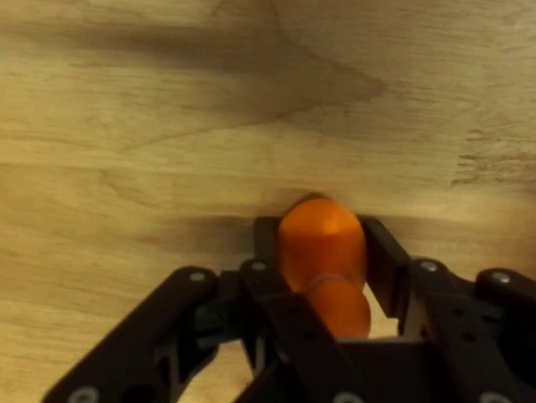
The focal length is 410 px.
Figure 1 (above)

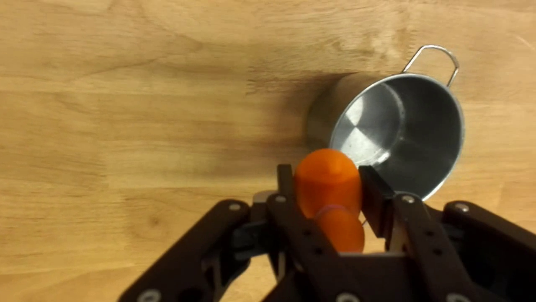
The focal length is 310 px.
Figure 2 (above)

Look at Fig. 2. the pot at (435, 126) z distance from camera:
0.217 m.
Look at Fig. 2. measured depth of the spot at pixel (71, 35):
0.218 m.
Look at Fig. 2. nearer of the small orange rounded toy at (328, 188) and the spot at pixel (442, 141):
The small orange rounded toy at (328, 188).
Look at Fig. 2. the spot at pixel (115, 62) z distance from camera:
0.228 m.
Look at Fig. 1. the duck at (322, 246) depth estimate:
0.148 m.
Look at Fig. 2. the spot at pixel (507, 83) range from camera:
0.280 m.
